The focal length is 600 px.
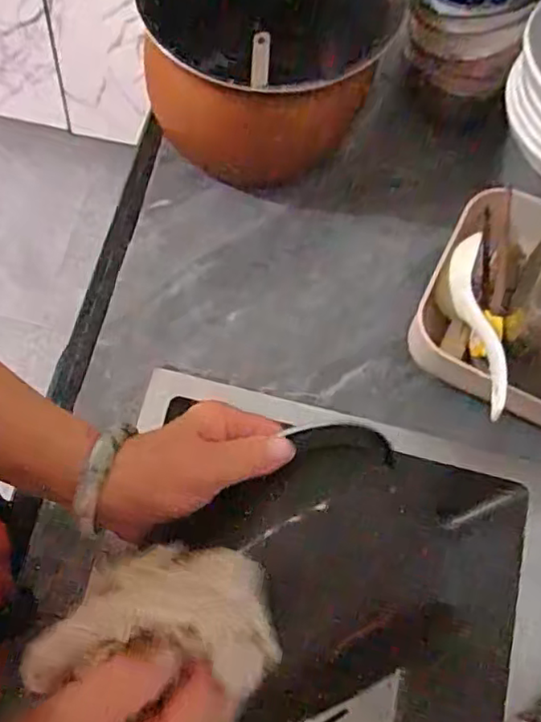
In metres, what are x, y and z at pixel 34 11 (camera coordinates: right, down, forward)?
(-0.507, -0.699, 1.338)

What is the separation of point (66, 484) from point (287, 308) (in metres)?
0.372

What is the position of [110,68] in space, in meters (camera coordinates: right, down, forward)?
(-0.380, -0.632, 1.460)

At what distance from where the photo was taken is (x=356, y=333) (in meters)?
0.626

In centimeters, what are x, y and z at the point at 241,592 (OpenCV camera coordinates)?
(-1.4, 10.9, 26.5)

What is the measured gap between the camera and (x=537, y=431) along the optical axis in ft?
1.912

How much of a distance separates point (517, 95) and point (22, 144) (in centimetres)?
137.4

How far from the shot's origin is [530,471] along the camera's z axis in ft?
1.896

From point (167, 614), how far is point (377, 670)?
0.472m

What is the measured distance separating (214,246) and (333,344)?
159 mm

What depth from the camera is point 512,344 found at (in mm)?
579

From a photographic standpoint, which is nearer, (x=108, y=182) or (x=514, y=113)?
(x=514, y=113)

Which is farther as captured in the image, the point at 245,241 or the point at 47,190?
the point at 47,190

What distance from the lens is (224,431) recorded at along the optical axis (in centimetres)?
32.2

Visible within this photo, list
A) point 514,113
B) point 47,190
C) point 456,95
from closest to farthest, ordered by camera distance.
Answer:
point 514,113 < point 456,95 < point 47,190

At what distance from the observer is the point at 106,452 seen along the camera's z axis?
31.1 centimetres

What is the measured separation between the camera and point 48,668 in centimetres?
23.1

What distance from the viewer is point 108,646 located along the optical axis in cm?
22.7

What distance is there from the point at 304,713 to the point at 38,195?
148.1cm

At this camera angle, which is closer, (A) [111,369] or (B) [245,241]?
(A) [111,369]

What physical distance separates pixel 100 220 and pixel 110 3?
507 millimetres

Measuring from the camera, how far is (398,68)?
0.701 m

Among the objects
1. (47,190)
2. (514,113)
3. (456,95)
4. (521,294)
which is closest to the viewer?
(521,294)
